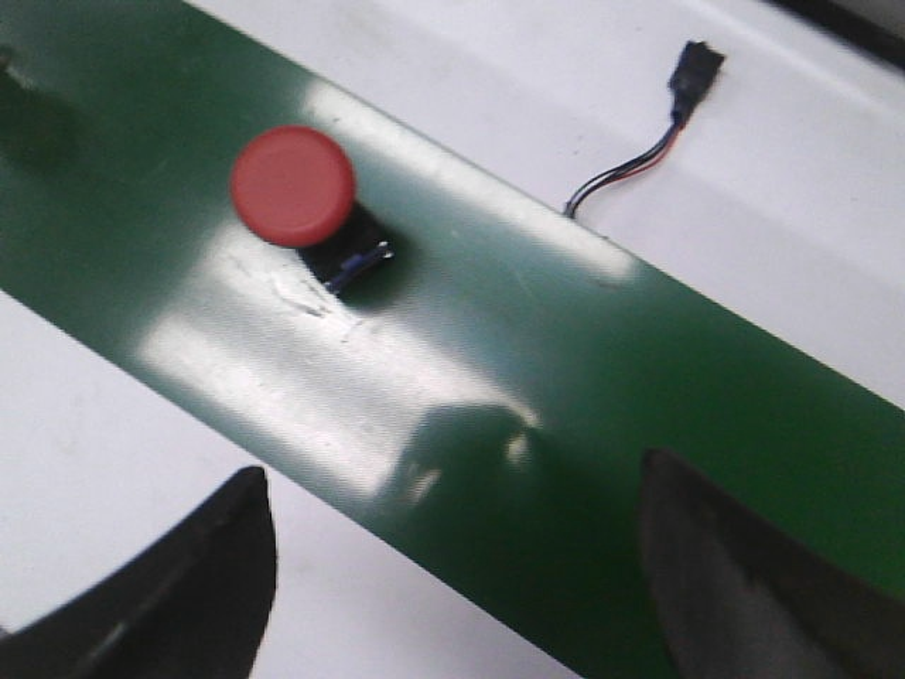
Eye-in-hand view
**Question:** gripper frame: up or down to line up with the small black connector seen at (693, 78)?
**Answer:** Move the gripper up.

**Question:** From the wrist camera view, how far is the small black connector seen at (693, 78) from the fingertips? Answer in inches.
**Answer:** Estimated at 11.8 inches.

